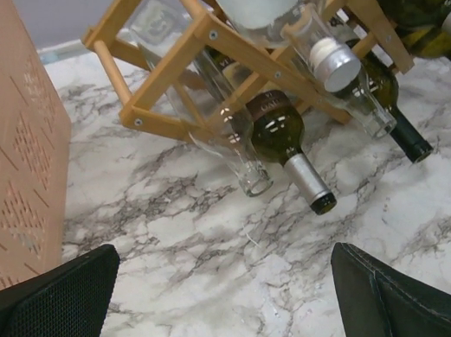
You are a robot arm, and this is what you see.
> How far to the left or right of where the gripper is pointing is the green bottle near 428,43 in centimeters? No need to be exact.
24 centimetres right
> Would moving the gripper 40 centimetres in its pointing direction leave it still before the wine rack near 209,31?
No
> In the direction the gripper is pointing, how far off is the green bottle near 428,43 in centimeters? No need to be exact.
About 36 centimetres
